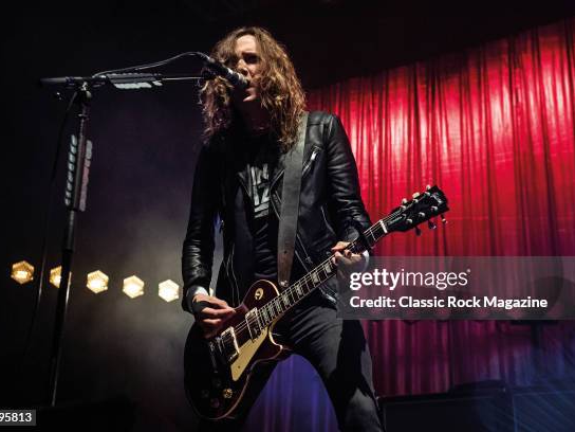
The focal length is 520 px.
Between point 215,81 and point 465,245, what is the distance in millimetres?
2966

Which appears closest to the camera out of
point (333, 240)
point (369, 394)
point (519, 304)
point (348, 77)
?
point (369, 394)

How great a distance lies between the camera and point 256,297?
2.15 metres

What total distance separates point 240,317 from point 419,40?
4197 millimetres

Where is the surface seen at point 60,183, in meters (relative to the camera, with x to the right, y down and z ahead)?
(-1.79, -0.25, 4.10)

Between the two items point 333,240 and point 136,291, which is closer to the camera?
point 333,240

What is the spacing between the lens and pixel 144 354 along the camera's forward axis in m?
4.50

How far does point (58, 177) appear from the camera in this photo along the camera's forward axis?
412 centimetres

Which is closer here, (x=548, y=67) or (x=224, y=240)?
(x=224, y=240)

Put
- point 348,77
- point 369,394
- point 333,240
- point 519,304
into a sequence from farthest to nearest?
point 348,77, point 519,304, point 333,240, point 369,394

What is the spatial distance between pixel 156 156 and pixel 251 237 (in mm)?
3035

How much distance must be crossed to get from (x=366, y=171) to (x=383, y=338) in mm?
1726

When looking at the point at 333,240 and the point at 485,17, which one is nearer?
the point at 333,240

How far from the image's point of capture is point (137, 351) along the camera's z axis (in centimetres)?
446

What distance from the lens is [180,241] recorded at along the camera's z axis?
5031mm

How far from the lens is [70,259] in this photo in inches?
81.7

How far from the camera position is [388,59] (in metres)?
5.67

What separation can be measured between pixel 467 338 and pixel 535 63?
2.65 m

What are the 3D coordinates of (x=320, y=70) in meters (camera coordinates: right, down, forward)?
(0.38, -1.65, 5.95)

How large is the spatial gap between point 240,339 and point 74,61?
3.26 m

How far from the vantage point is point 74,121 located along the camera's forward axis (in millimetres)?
4424

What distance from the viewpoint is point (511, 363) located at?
4.26 meters

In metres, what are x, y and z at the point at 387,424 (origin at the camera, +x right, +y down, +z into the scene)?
(0.50, 1.03, 2.61)
